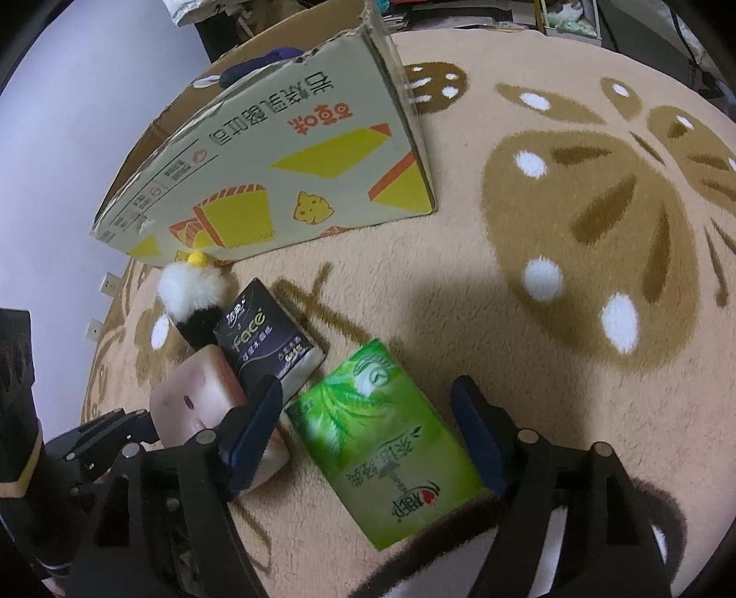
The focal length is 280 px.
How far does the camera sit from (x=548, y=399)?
98mm

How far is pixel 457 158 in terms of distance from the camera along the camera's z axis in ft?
0.514

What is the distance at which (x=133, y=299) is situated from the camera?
0.997ft

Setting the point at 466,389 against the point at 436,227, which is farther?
the point at 436,227

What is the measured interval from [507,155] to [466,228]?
63 millimetres

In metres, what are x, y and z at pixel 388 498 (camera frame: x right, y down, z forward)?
(0.008, 0.070, 0.085)

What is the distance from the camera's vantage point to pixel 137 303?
0.868 feet

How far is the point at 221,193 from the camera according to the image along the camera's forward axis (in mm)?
127

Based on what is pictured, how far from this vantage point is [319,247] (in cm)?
17.4

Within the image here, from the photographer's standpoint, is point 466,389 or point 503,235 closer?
point 466,389

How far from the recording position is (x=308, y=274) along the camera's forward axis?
17.0 centimetres

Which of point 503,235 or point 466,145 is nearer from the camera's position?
point 503,235

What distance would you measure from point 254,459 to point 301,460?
5.8 cm

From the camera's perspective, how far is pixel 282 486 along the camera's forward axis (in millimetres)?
127

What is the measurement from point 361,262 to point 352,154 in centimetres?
6.3

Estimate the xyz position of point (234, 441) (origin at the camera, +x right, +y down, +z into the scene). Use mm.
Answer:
(-40, 42, 73)

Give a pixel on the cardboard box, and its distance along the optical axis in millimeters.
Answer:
(275, 161), 111 millimeters

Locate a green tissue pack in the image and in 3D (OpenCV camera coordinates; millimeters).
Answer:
(386, 436), at (7, 47, 93)

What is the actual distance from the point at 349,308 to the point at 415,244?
50 mm
